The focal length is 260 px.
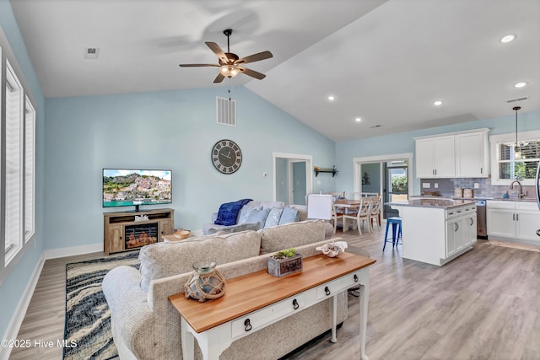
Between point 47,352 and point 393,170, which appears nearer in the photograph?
point 47,352

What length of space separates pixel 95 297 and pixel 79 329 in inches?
25.0

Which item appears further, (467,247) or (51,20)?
(467,247)

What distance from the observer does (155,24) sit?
286cm

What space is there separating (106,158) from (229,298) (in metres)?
4.59

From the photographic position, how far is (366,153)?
8.11 m

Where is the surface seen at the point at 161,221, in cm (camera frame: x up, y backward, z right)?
(-79, -495, -208)

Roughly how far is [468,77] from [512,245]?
3332 mm

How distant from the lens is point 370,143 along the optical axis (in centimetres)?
802

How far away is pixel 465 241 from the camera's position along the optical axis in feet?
14.5

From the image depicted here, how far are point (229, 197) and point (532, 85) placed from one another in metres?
6.17

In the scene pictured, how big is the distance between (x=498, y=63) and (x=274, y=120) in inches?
183

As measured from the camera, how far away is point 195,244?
1597mm

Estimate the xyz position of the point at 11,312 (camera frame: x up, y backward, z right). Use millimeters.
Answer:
(-1127, -2199, -2201)

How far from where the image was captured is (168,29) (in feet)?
9.93

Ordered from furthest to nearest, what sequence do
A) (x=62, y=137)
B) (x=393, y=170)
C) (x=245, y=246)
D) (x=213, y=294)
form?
(x=393, y=170) > (x=62, y=137) > (x=245, y=246) > (x=213, y=294)

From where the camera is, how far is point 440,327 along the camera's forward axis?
2326mm

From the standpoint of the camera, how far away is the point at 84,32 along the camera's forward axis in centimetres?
272

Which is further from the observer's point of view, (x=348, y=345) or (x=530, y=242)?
(x=530, y=242)

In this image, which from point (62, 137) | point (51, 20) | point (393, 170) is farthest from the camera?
point (393, 170)

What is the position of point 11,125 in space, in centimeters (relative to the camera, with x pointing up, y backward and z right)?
(51, -240, -240)

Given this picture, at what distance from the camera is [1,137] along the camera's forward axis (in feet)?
5.92

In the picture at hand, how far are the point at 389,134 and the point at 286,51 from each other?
15.0 ft
